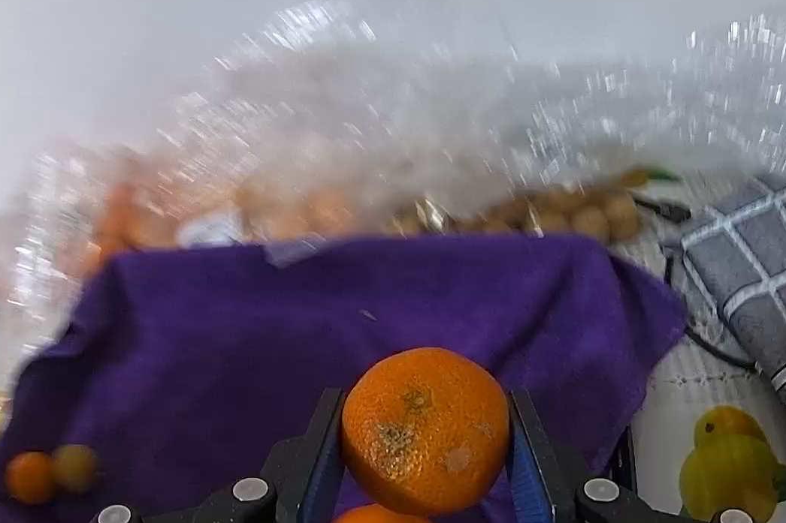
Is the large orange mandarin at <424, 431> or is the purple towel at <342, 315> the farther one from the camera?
the purple towel
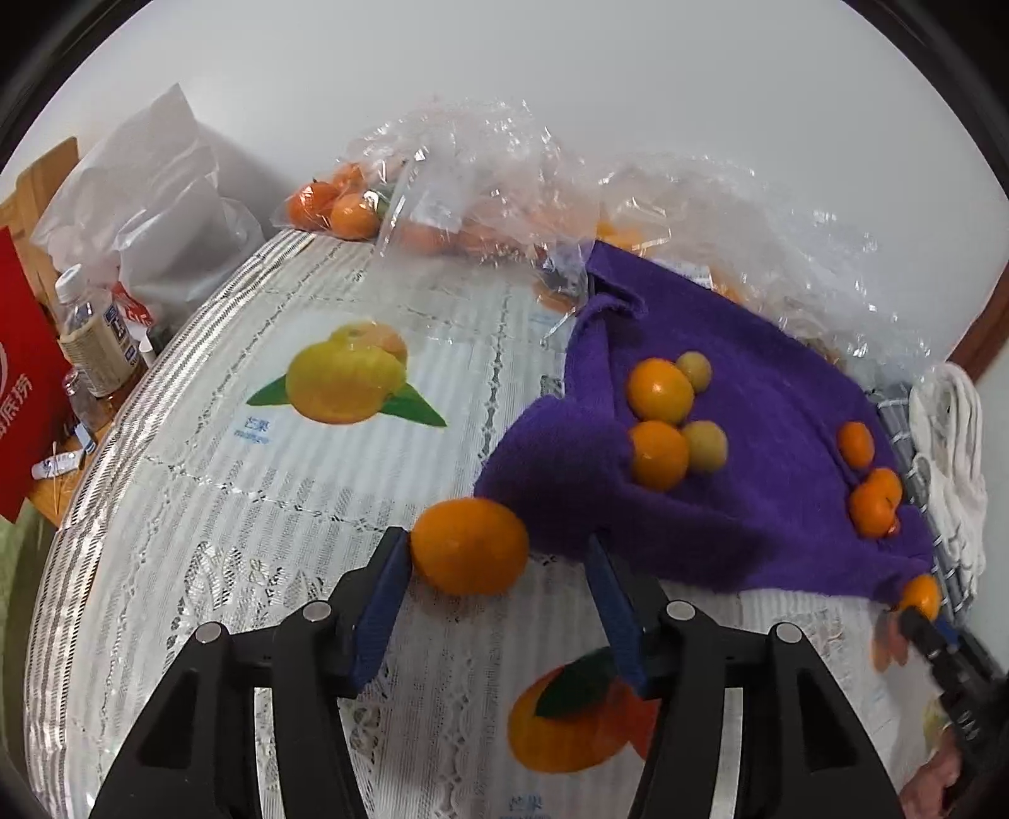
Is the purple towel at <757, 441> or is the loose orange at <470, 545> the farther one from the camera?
the purple towel
